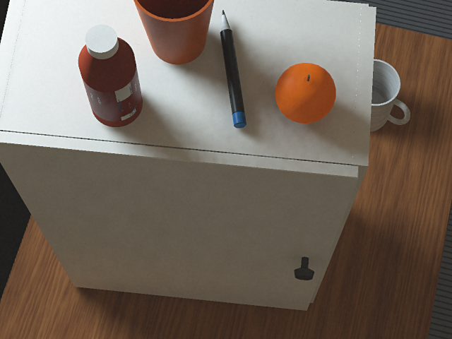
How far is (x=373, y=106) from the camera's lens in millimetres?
1553

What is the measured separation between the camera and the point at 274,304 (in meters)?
1.51

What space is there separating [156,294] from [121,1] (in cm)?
63.8

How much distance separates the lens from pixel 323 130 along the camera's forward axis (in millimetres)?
974

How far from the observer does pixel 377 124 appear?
162.8 cm

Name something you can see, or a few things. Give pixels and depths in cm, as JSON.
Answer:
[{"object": "bottle", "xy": [110, 77], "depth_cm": 87.8}]

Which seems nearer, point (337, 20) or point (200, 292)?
point (337, 20)

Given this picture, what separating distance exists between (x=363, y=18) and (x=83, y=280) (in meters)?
0.70

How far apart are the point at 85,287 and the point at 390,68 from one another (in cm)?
64.2

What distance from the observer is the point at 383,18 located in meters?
2.69

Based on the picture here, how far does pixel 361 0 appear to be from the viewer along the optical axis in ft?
8.91

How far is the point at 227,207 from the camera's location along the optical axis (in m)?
1.08

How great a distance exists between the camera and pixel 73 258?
1.37 m

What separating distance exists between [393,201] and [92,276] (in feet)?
1.77

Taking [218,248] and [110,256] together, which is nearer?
[218,248]

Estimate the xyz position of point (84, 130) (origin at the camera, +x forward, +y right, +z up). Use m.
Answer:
(0.973, -0.151, 0.042)

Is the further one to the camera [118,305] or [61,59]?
[118,305]

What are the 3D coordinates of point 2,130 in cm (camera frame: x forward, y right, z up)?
(97.3, -23.8, 4.2)
